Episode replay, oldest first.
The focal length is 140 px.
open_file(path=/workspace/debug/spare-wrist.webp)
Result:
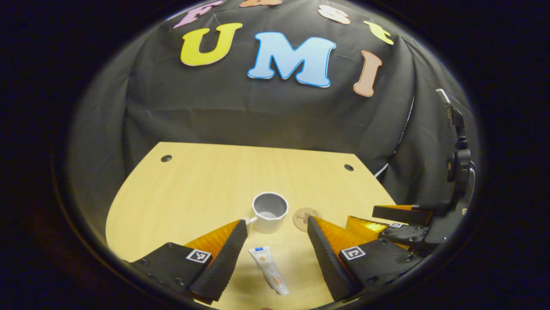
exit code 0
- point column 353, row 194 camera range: 46 cm.
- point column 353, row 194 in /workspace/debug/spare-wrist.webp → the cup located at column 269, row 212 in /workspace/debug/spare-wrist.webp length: 34 cm.
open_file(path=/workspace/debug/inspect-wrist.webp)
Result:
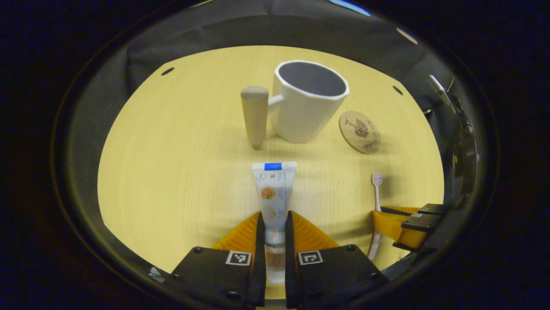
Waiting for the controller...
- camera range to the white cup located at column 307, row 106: 12 cm.
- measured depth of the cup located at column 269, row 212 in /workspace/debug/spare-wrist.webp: 35 cm.
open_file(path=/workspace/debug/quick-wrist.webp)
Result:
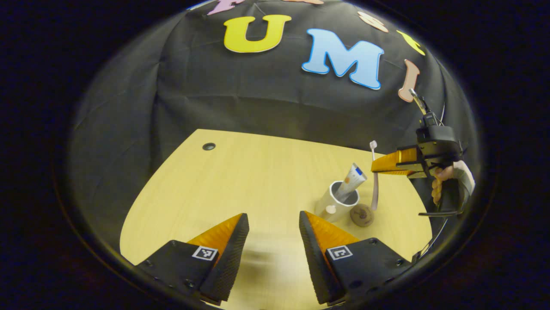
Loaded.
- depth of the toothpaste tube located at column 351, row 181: 26 cm.
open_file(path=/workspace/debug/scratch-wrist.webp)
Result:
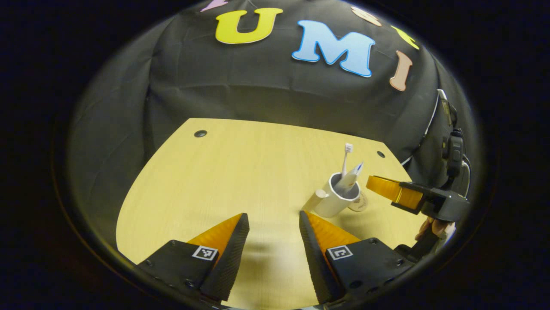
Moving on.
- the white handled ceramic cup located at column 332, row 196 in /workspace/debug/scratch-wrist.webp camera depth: 26 cm.
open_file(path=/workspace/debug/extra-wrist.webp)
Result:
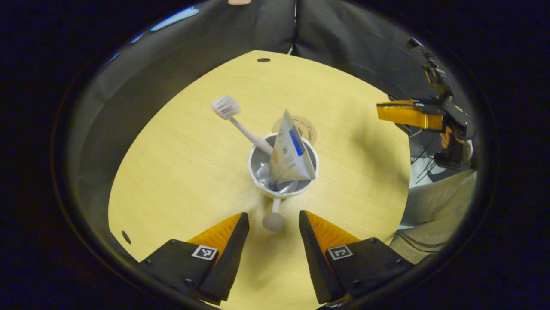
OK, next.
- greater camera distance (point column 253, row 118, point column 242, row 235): Point column 253, row 118.
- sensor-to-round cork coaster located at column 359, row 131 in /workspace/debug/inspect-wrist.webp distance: 22 cm.
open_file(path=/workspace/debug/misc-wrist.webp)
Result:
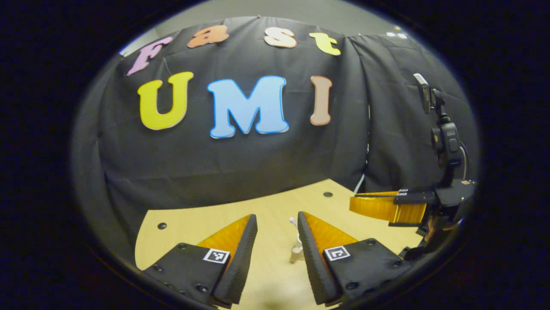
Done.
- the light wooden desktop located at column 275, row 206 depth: 61 cm.
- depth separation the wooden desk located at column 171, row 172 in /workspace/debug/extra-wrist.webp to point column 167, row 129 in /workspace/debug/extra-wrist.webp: 5 cm.
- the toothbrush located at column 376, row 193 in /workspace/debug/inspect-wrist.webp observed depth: 18 cm.
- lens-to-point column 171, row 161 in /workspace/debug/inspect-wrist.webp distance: 19 cm.
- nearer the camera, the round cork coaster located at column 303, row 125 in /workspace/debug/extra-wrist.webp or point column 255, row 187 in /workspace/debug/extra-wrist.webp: Point column 255, row 187 in /workspace/debug/extra-wrist.webp.
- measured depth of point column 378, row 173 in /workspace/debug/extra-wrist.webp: 23 cm.
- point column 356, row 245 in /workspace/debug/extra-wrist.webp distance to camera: 6 cm.
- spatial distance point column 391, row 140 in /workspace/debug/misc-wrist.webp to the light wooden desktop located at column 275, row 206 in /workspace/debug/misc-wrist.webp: 76 cm.
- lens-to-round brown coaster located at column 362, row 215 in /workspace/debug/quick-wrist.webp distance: 33 cm.
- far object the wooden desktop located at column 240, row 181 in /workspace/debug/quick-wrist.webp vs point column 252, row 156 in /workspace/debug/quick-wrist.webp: Point column 252, row 156 in /workspace/debug/quick-wrist.webp.
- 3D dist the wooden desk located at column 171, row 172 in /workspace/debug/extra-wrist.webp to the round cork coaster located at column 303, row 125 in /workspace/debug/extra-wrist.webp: 29 cm.
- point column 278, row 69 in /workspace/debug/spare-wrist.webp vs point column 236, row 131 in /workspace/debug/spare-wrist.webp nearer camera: Point column 278, row 69 in /workspace/debug/spare-wrist.webp.
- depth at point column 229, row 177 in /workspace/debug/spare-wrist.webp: 46 cm.
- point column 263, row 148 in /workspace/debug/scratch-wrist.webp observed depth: 50 cm.
